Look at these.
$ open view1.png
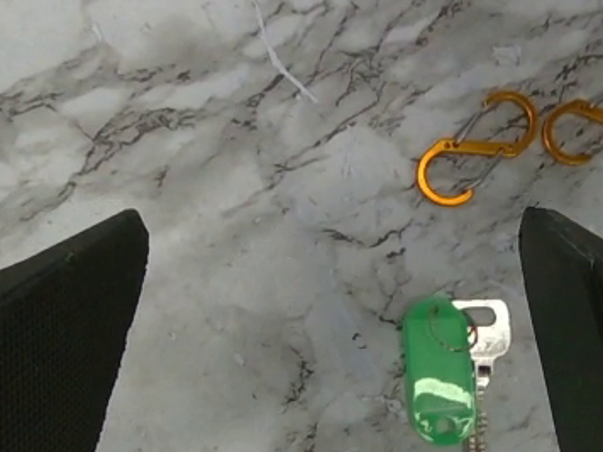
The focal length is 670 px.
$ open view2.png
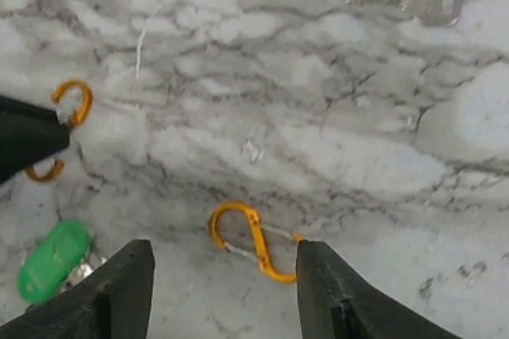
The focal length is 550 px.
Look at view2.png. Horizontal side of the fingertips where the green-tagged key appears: left
